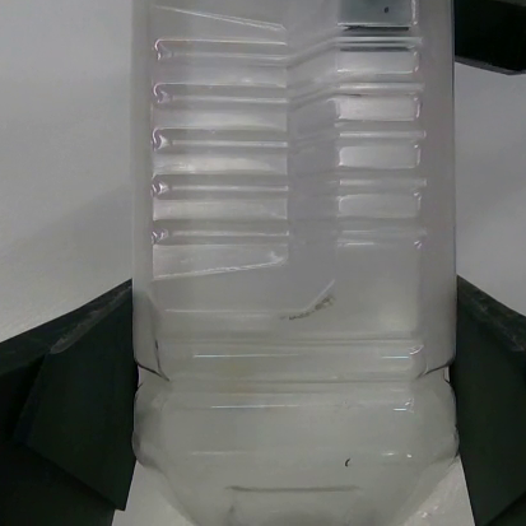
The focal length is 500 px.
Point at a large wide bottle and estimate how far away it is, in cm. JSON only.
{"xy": [293, 64], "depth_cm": 11.4}
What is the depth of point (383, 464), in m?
0.110
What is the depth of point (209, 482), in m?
0.112
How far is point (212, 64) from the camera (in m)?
0.113
